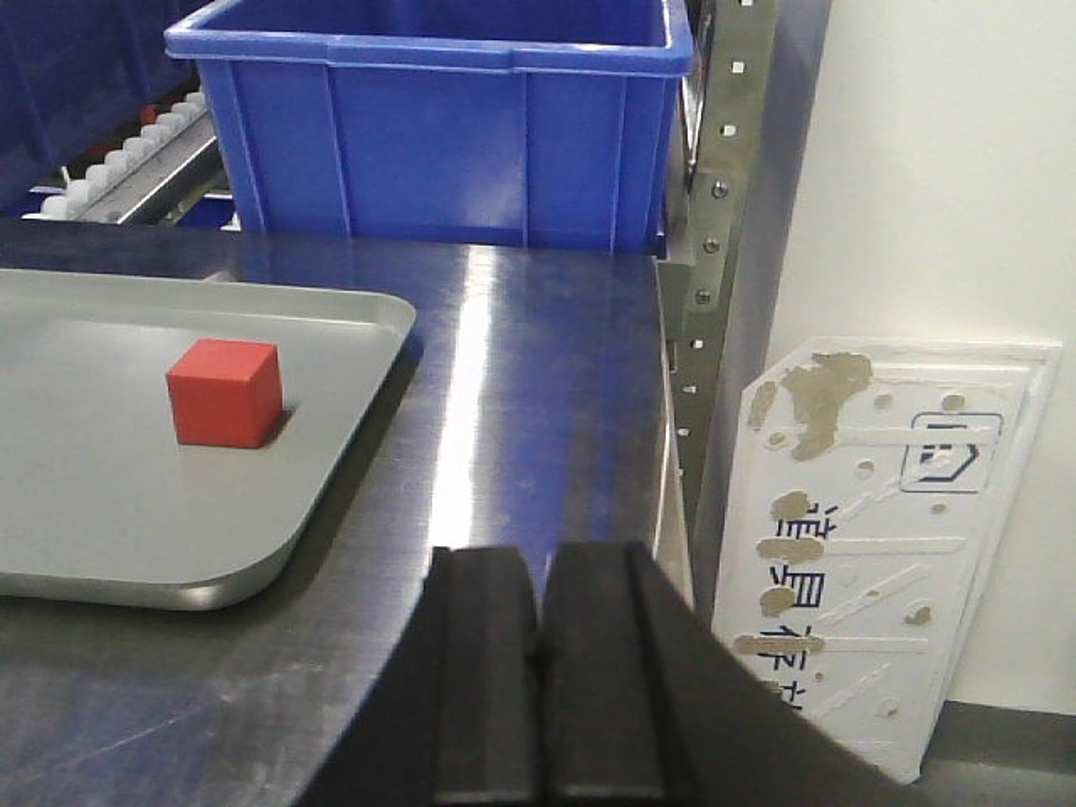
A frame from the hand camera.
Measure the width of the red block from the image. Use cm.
4.7
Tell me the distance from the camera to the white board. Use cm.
97.1
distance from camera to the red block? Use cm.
35.3
